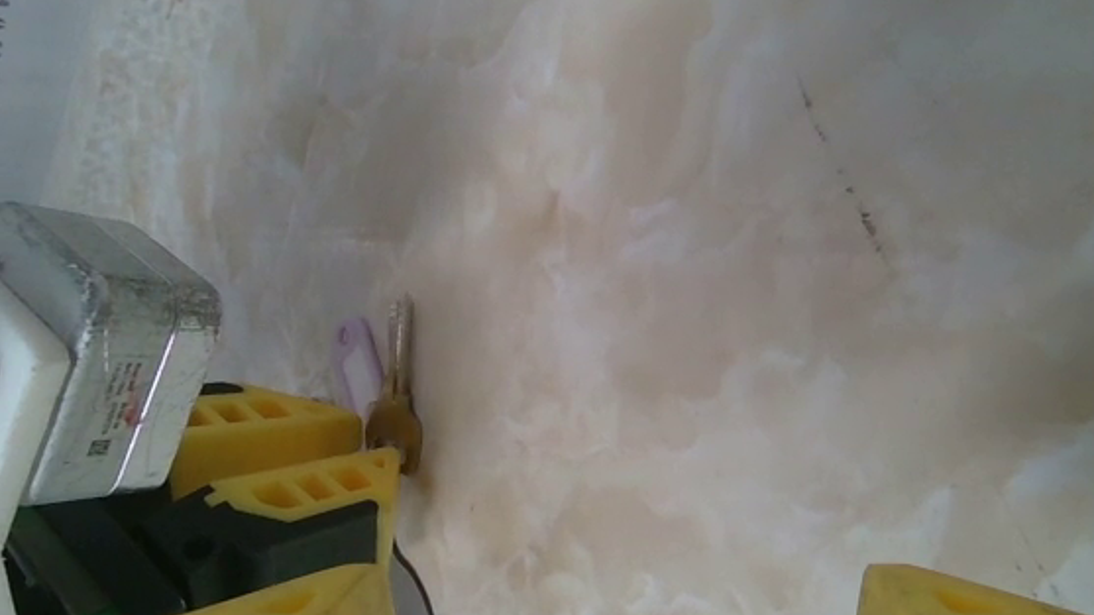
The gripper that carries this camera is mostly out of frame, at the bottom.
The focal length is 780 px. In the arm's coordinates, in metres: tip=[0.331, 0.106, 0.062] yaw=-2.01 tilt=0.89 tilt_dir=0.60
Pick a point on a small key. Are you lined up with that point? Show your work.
Small key: at (395, 429)
Where the gripper would land, going straight down: (852, 511)
Gap right in the picture ≈ -0.145 m
Gap up in the picture ≈ -0.006 m, ignoring height (the point only appears above the landing spot because of the viewpoint)
Picture right, in the arm's axes = (cos(yaw), sin(yaw)) = (cos(-2.01), sin(-2.01)) = (-0.425, -0.905)
Picture up, in the arm's axes = (-sin(yaw), cos(yaw)) = (0.905, -0.425)
Move = gap right × picture right + gap up × picture up = -0.145 × (-0.425, -0.905) + (-0.006) × (0.905, -0.425) = (0.056, 0.134) m
New position = tip + move = (0.331, 0.106) + (0.056, 0.134) = (0.387, 0.240) m
Length of the move = √(0.056² + 0.134²) = 0.145 m
Lined up (within 0.02 m)? 0.145 ≥ 0.02, so no
